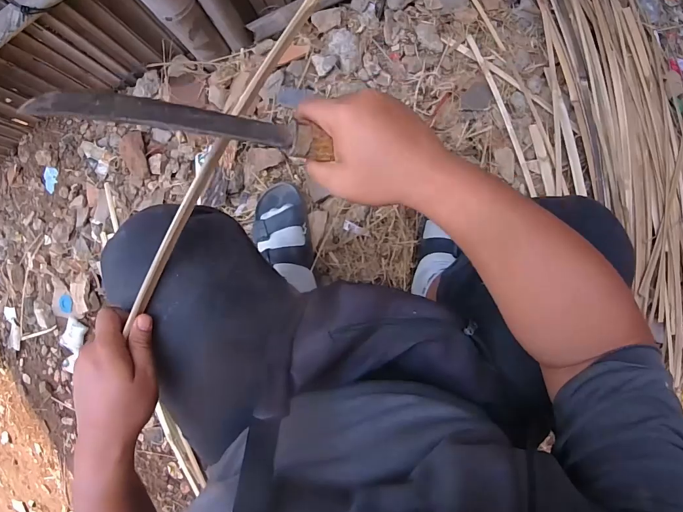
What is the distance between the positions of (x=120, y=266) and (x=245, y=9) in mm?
592

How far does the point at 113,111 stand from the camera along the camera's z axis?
0.793 ft

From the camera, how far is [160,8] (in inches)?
20.58

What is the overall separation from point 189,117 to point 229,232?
0.508ft

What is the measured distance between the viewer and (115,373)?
0.952 ft

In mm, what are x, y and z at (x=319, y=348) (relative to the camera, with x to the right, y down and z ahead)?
(-17, 77, 329)

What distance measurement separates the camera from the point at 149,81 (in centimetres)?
73.9

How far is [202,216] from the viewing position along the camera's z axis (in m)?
0.391

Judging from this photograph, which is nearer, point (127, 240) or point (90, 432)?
point (90, 432)

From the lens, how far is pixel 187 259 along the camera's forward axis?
0.369m

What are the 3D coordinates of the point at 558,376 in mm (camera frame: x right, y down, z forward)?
(196, 110, 313)

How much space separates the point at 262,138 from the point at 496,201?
182 millimetres

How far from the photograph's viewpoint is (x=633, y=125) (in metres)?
0.647

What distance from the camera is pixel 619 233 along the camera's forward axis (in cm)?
34.5

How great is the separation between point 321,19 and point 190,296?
0.613 meters

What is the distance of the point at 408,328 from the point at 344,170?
15.4cm

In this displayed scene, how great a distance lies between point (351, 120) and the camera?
0.945 feet

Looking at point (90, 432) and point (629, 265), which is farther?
point (629, 265)

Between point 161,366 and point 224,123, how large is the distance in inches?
10.29

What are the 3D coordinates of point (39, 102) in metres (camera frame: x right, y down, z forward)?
(-0.220, -0.111, 0.218)
